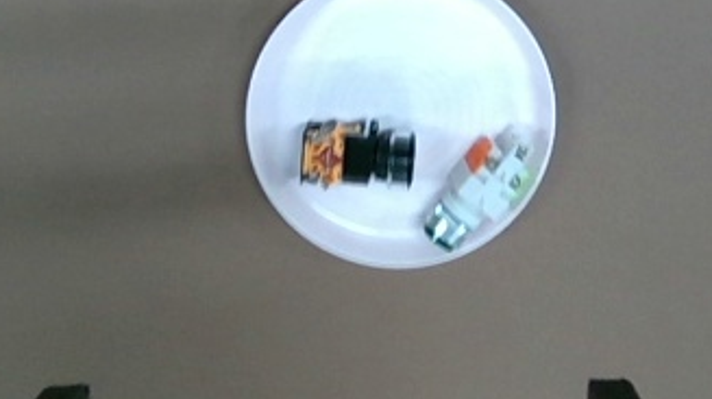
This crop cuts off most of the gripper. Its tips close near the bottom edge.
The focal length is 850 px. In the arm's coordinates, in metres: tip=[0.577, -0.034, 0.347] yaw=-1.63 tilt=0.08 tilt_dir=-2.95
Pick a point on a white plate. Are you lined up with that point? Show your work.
White plate: at (412, 49)
Going straight down, the gripper lands at: (359, 78)
Offset right in the image ≈ 0.032 m
Offset up in the image ≈ 0.017 m
Image right, in the arm's axes = (cos(yaw), sin(yaw)) = (cos(-1.63), sin(-1.63)) = (-0.059, -0.998)
Image up, in the arm's axes = (-sin(yaw), cos(yaw)) = (0.998, -0.059)
Move = offset right · image right + offset up · image up = 0.032 · (-0.059, -0.998) + 0.017 · (0.998, -0.059) = (0.015, -0.033) m
Target = tip + move = (0.577, -0.034) + (0.015, -0.033) = (0.592, -0.067) m
Length of the move = √(0.015² + (-0.033)²) = 0.036 m
Lined up (within 0.02 m)? 0.036 ≥ 0.02, so no
